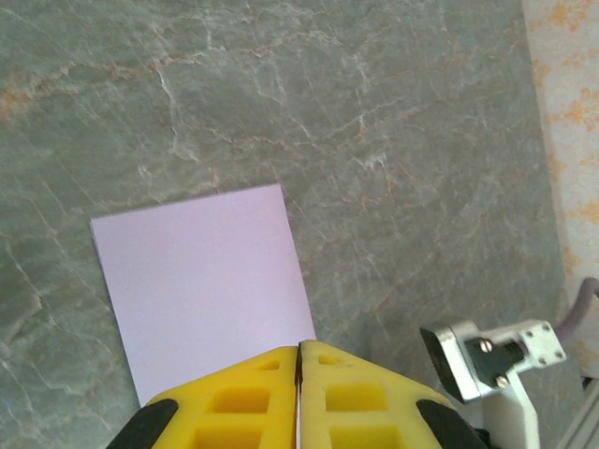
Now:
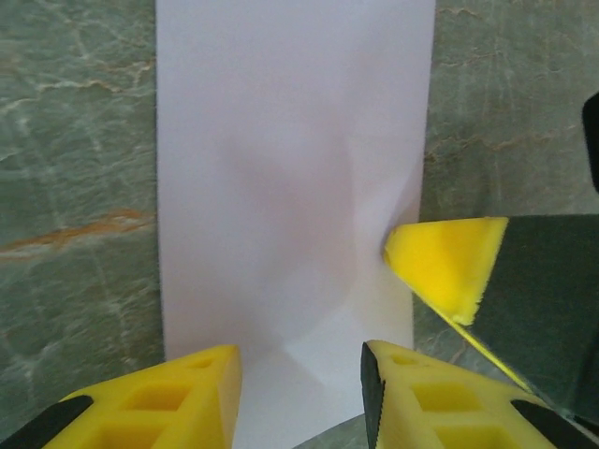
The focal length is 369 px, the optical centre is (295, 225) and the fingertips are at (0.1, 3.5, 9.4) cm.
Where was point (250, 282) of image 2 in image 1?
out of view
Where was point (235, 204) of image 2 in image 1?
out of view
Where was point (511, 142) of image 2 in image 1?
[384, 299]
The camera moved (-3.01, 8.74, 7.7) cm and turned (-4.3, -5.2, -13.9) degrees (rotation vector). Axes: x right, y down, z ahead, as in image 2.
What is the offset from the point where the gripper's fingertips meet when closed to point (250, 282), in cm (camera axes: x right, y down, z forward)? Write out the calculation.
Match in image 1: out of view, so can't triangulate
Depth ~ 10.8 cm
Right of the camera = (x - centre x) * depth / focal length = (250 - 295) * 10.8 / 369 = -1.3 cm
Down from the camera = (y - centre y) * depth / focal length = (282 - 225) * 10.8 / 369 = 1.7 cm
From the fingertips = (right, down, depth) - fingertips = (-1.3, 1.7, 10.8) - (0.1, 3.5, 9.4) = (-1.4, -1.8, 1.4) cm
Is that point where the fingertips would close? no
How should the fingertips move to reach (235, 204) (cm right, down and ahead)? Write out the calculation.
Match in image 1: out of view, so can't triangulate
Depth ~ 10.3 cm
Right of the camera = (x - centre x) * depth / focal length = (235 - 295) * 10.3 / 369 = -1.7 cm
Down from the camera = (y - centre y) * depth / focal length = (204 - 225) * 10.3 / 369 = -0.6 cm
From the fingertips = (right, down, depth) - fingertips = (-1.7, -0.6, 10.3) - (0.1, 3.5, 9.4) = (-1.8, -4.1, 0.9) cm
Is that point where the fingertips would close? no
